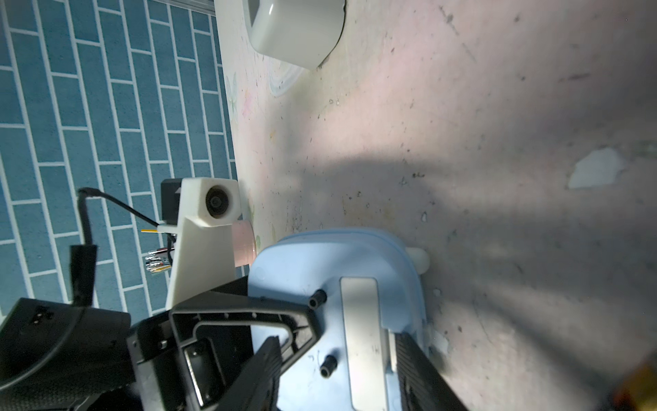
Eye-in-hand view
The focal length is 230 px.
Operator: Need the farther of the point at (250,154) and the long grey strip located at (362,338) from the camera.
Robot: the point at (250,154)
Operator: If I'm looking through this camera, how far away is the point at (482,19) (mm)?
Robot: roughly 85 millimeters
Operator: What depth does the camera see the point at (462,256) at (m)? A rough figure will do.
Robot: roughly 0.10 meters
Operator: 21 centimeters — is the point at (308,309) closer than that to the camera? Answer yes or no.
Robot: yes
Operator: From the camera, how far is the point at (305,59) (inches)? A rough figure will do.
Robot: roughly 7 inches
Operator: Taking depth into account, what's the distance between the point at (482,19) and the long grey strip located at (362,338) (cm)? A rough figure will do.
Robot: roughly 12 centimeters
